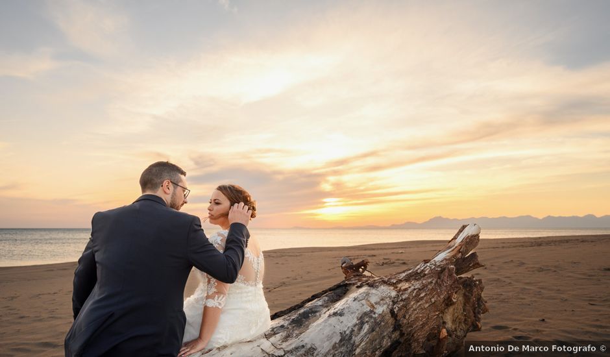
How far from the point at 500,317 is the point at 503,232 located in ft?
229

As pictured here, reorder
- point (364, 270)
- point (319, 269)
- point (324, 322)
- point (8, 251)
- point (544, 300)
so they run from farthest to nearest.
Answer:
point (8, 251) → point (319, 269) → point (544, 300) → point (364, 270) → point (324, 322)

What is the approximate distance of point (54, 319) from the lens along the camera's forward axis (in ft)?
26.8

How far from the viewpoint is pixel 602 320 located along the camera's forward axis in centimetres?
603

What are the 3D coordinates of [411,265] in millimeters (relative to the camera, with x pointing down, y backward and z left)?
(3295, -13219, -4035)

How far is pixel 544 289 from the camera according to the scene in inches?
327

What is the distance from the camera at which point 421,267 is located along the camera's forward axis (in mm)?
5020

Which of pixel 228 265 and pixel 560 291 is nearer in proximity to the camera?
pixel 228 265

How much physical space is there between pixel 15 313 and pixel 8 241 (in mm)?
49210

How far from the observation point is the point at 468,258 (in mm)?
5574

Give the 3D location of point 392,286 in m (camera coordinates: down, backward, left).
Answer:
(1.37, -4.41, -1.12)

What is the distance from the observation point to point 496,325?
19.7ft

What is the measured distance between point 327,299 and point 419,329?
3.96 feet

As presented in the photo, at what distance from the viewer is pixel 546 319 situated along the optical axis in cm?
617

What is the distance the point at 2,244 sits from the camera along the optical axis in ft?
133

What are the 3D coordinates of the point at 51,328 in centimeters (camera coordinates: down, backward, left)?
(321, -743, 541)

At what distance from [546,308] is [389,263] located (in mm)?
7613

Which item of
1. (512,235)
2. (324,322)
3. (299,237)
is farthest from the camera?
(299,237)

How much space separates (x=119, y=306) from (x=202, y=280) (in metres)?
0.98

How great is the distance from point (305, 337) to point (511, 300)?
6.13 meters

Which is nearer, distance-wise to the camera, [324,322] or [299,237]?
[324,322]

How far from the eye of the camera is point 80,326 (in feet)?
8.17
